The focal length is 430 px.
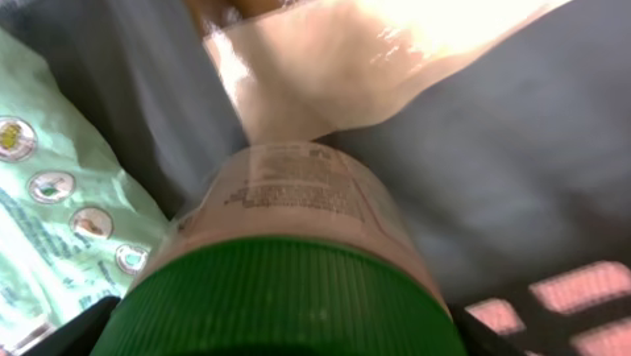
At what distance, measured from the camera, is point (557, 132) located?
145 millimetres

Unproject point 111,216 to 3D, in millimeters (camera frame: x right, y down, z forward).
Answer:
(-66, 13, 134)

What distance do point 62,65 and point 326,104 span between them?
0.087 metres

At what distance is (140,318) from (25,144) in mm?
82

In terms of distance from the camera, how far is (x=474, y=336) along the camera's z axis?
7.6 centimetres

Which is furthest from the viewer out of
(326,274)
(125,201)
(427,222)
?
(427,222)

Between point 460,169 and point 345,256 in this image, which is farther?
point 460,169

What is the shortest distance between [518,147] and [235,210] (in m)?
0.109

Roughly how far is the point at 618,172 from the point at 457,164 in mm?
53

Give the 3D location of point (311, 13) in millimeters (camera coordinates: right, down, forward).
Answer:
(-1, -43, 113)

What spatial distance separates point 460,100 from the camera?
141mm

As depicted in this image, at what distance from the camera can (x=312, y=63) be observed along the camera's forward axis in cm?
12.3

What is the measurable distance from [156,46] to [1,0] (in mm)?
42

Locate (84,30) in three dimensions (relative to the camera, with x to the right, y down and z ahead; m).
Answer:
(-0.073, -0.047, 0.130)

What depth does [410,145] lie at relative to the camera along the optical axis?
14.7 cm

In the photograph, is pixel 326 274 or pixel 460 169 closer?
pixel 326 274

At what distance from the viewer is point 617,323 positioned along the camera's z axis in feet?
0.420

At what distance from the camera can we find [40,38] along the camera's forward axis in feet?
0.426

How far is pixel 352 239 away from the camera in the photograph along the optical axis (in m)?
0.071

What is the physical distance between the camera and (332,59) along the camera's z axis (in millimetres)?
122

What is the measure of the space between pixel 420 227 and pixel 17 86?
0.134 meters

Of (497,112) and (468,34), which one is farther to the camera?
(497,112)

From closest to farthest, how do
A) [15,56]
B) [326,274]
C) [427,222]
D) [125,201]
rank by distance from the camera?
1. [326,274]
2. [15,56]
3. [125,201]
4. [427,222]
